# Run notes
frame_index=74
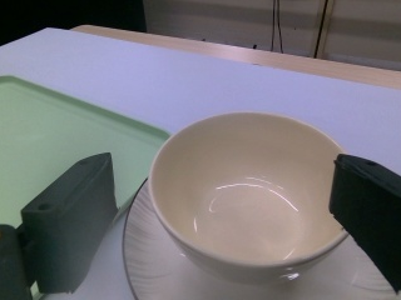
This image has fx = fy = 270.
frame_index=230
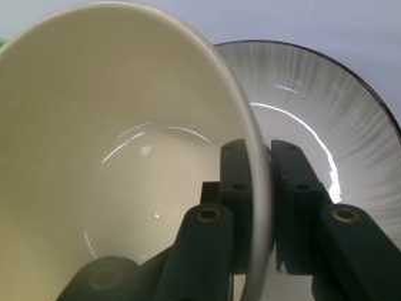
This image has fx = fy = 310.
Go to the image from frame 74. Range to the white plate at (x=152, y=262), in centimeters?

18.1 centimeters

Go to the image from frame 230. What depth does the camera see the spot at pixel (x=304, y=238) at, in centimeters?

7.2 centimeters

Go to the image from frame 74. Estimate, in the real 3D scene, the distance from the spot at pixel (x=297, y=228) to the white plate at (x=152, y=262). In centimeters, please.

10.2 centimeters

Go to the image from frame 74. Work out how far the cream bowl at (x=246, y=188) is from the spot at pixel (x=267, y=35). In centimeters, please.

151.8 centimeters

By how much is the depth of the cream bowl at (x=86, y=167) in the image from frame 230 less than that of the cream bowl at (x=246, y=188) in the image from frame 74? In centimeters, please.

4.4 centimeters

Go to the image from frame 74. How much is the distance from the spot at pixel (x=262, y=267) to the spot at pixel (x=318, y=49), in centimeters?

153.2 centimeters

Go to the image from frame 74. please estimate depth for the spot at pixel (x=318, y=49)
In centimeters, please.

141.5 centimeters

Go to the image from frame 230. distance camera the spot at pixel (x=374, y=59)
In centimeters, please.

17.7 centimeters

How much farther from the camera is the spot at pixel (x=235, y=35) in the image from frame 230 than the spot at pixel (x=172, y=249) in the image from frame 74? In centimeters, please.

3.2 centimeters

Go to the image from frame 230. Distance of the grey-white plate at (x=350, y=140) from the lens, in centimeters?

15.3 centimeters

